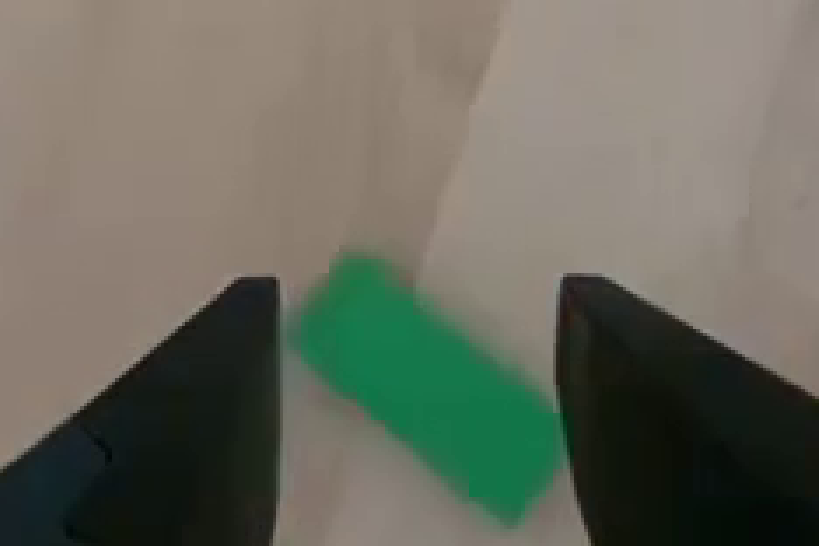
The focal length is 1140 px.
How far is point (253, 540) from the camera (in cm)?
8.6
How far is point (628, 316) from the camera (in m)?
0.09
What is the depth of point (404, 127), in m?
0.20
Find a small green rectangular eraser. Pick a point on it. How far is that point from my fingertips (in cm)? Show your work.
Where the fingertips would meet: at (414, 314), depth ≈ 10.9 cm
Small green rectangular eraser: at (453, 400), depth ≈ 18.3 cm
Ahead = object depth − fingertip depth = 18.3 − 10.9 = 7.4 cm
Right of the fingertips ≈ 1.4 cm
Down from the fingertips ≈ 2.7 cm
Total distance = √(ahead² + right² + down²) = √(7.4² + 1.4² + 2.7²) = 8.0 cm
